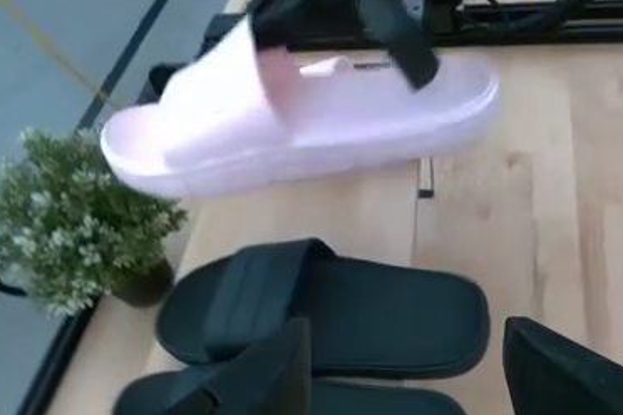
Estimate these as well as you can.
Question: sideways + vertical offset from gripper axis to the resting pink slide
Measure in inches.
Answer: Slide 2.6 in left and 0.6 in up.

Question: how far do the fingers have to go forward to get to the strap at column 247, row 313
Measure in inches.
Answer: 8.8 in from the fingertips.

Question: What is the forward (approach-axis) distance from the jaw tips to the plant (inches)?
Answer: 13.2 in.

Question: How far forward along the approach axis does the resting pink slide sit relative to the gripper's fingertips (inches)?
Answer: 8.3 in forward.

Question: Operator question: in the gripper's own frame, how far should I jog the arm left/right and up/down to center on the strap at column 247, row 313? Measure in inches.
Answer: Move 3.3 in left and 4.4 in down.

